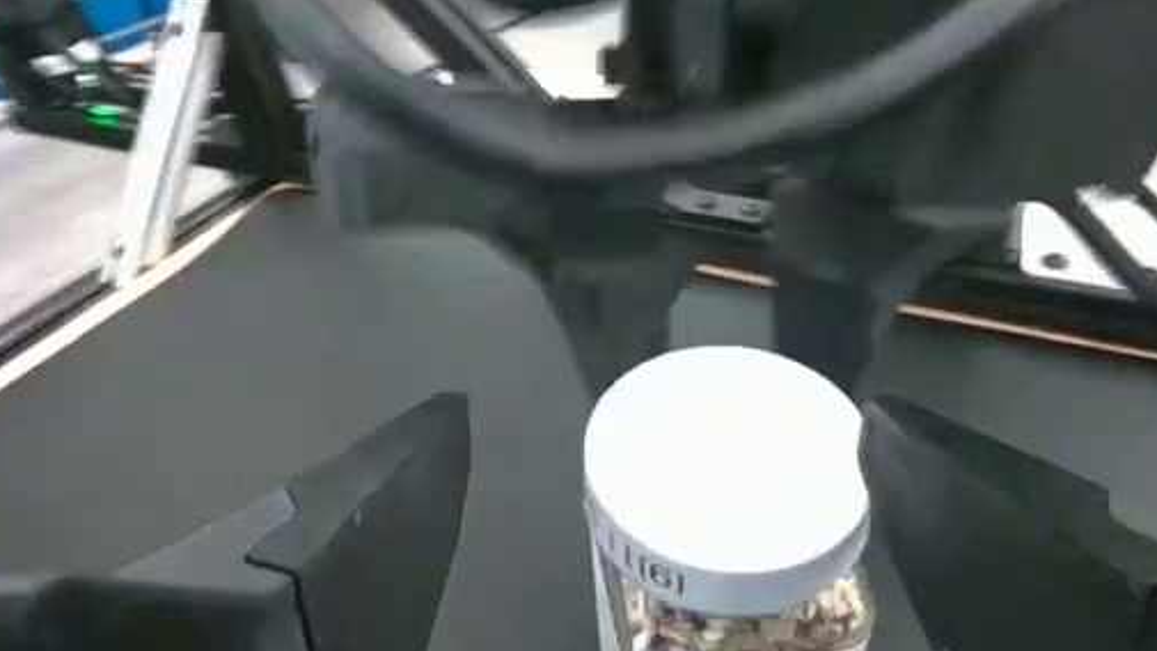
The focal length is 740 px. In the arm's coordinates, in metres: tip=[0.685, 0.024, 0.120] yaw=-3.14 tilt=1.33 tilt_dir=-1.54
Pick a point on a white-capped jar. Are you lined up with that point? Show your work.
White-capped jar: pixel (725, 484)
Where the gripper would land if lowered straight down: (671, 442)
Error right in the image ≈ 0.007 m
Error up in the image ≈ -0.008 m
Image right, in the arm's axes = (cos(yaw), sin(yaw)) = (cos(-3.14), sin(-3.14)) = (-1.000, -0.002)
Image up, in the arm's axes = (-sin(yaw), cos(yaw)) = (0.002, -1.000)
Move = error right × image right + error up × image up = 0.007 × (-1.000, -0.002) + (-0.008) × (0.002, -1.000) = (-0.007, 0.008) m
Target = tip + move = (0.685, 0.024) + (-0.007, 0.008) = (0.678, 0.032) m
Distance to move = √((-0.007)² + 0.008²) = 0.011 m
Lined up (within 0.02 m)? 0.011 < 0.02, so yes
